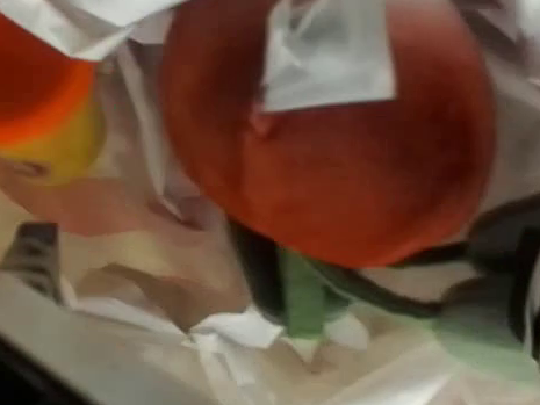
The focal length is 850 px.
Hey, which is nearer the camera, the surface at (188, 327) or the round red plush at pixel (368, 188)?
the round red plush at pixel (368, 188)
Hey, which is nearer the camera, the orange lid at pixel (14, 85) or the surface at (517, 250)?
the surface at (517, 250)
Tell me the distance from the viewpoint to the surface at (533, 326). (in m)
0.167 meters
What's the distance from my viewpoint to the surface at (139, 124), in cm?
24.8 centimeters
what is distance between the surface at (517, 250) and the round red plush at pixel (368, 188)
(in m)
0.031 meters
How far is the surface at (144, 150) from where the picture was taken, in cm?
24.9 centimeters
